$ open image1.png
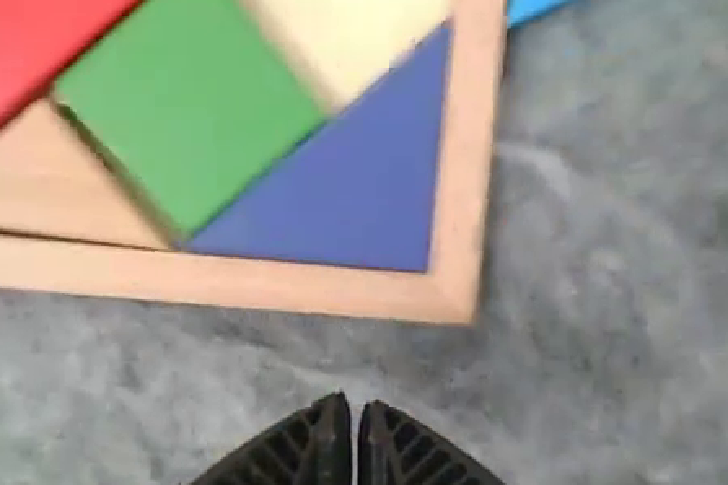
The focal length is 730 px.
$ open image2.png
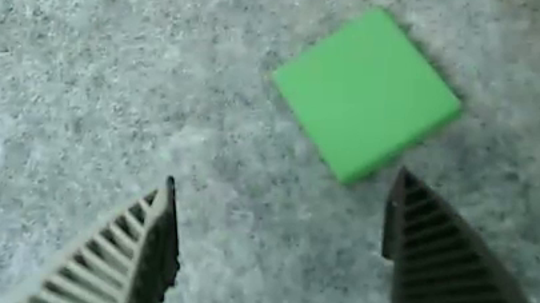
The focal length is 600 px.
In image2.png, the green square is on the right.
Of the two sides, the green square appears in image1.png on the left.
